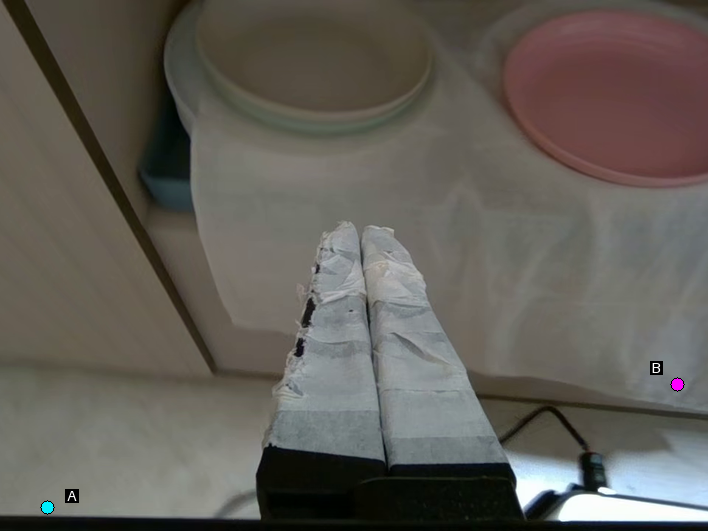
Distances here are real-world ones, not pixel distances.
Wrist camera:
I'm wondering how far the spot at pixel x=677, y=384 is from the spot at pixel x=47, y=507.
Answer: The 3D distance between the spot at pixel x=47, y=507 and the spot at pixel x=677, y=384 comes to 80.3 cm.
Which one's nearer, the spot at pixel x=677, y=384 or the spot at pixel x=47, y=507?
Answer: The nearer to the camera, of the spot at pixel x=677, y=384 and the spot at pixel x=47, y=507, is the spot at pixel x=677, y=384.
